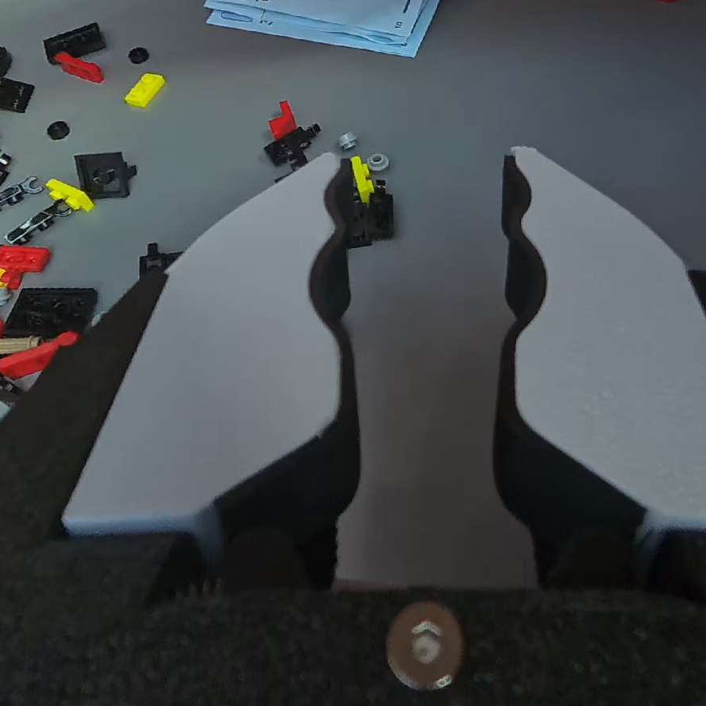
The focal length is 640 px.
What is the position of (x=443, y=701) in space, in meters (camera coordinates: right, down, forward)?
(0.007, 0.024, 0.053)

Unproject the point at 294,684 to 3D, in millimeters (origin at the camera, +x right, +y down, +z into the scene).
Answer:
(-3, 23, 55)

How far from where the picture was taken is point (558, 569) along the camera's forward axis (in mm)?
61

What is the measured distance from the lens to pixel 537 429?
7.2 centimetres

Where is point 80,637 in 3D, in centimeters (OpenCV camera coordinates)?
(-2.1, 2.2, 6.3)

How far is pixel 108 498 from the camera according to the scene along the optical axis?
0.236ft

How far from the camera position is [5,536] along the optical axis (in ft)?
0.231

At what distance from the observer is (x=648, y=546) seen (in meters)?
0.066

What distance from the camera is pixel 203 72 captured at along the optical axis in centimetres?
26.2

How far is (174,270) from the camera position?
97 mm

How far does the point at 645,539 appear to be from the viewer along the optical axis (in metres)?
0.065

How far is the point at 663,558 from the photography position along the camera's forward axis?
0.066 metres
